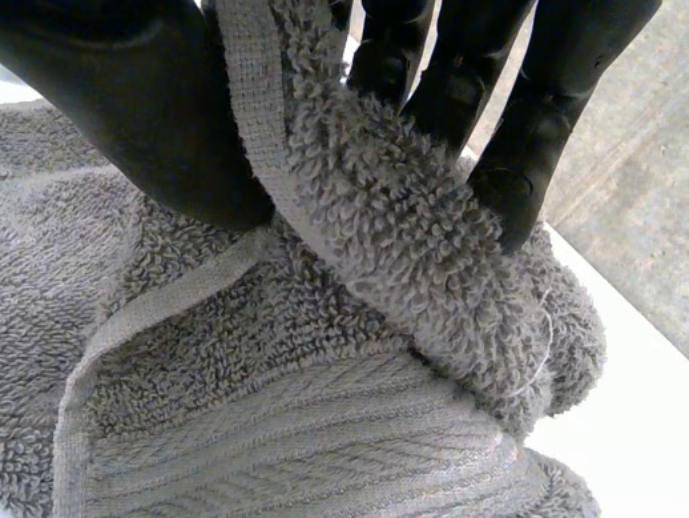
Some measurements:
The spot at pixel 623,300 lies at roughly 24.4 in from the camera.
The spot at pixel 555,444 appears at a camera distance of 15.6 in.
The spot at pixel 641,43 lies at a distance from the spot at pixel 623,172 of about 5.9 in.
